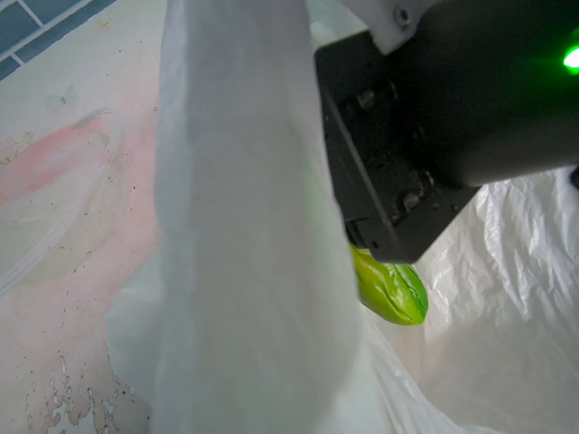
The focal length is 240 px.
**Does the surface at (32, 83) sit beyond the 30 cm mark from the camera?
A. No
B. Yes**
B.

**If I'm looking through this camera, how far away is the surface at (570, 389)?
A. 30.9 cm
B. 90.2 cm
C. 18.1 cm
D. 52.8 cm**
C.

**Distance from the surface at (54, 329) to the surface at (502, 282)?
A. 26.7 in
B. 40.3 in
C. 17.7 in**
C.

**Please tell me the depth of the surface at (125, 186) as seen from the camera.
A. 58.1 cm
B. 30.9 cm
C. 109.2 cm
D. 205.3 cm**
B.

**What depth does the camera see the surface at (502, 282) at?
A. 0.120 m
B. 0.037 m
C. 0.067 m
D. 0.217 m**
D.

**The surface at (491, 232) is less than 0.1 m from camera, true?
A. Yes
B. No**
B.

